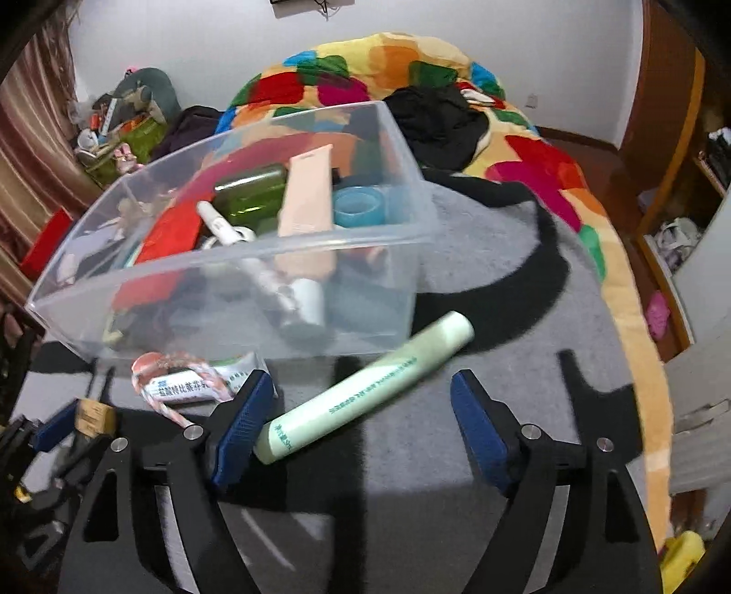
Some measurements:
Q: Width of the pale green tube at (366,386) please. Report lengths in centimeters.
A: 1.7
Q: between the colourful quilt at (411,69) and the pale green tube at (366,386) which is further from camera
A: colourful quilt
